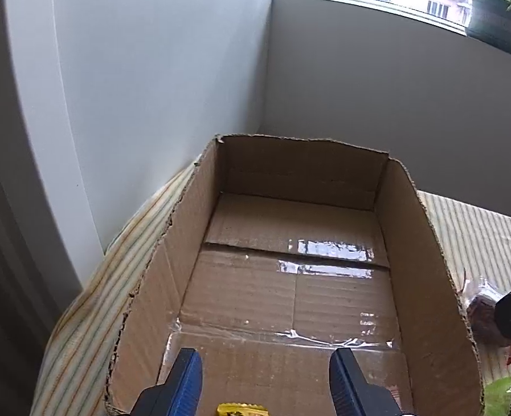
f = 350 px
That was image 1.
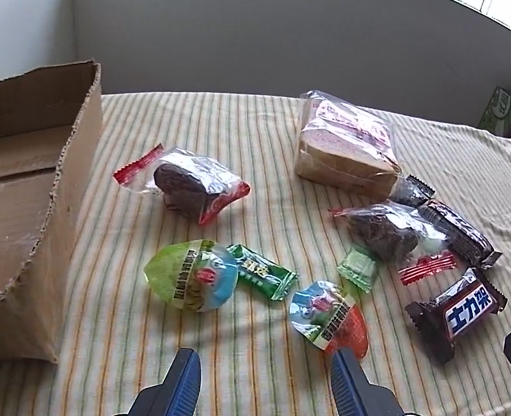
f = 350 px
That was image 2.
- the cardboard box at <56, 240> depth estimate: 149 millimetres
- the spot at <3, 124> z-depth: 280 millimetres
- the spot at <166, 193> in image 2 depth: 222 millimetres
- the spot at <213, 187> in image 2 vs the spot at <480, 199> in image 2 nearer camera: the spot at <213, 187> in image 2
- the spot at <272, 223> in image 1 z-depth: 300 millimetres
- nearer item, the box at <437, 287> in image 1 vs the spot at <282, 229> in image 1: the box at <437, 287> in image 1
